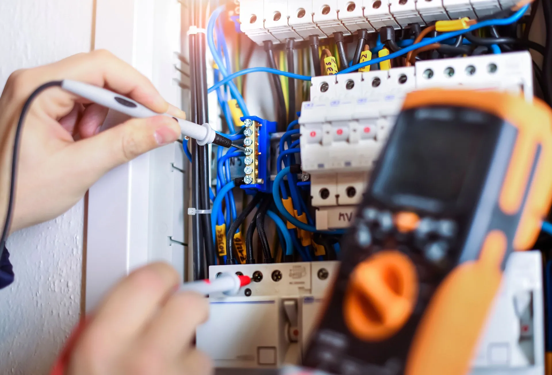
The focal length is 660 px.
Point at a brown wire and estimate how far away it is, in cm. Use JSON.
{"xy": [418, 41], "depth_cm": 46.2}
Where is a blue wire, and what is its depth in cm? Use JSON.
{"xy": [384, 58], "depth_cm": 46.0}
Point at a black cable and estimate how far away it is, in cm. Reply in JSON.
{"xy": [195, 160], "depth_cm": 48.3}
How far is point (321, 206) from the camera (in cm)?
43.4
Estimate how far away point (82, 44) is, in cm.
48.8
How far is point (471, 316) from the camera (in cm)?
31.1
